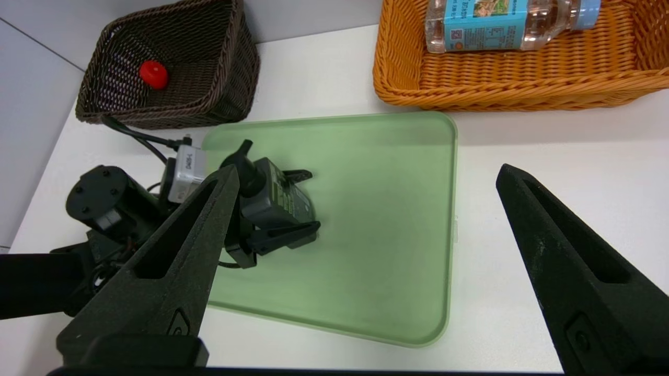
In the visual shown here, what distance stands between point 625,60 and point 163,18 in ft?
2.043

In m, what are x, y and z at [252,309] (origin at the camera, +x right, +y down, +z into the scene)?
(-0.106, 0.150, 0.422)

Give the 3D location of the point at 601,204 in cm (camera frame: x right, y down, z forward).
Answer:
(25.9, 1.4, 33.0)

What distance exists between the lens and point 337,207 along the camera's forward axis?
1.405 ft

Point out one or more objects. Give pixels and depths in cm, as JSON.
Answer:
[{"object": "dark Mentholatum bottle", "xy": [274, 196], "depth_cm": 32.5}]

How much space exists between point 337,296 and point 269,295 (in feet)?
0.294

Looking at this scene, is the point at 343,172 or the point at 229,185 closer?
the point at 229,185

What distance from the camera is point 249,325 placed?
418 mm

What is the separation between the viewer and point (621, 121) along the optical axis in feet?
1.144

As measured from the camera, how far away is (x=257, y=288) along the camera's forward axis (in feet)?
1.411

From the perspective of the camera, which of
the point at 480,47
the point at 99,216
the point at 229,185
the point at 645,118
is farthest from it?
the point at 480,47

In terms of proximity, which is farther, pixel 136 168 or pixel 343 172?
pixel 136 168

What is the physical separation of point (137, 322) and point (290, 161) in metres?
0.422

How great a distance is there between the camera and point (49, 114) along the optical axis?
70.8 centimetres

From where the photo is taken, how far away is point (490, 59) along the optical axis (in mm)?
411

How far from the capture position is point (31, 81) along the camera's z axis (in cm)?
67.6

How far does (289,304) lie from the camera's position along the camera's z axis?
1.336ft

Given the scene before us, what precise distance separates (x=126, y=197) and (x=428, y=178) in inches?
12.40
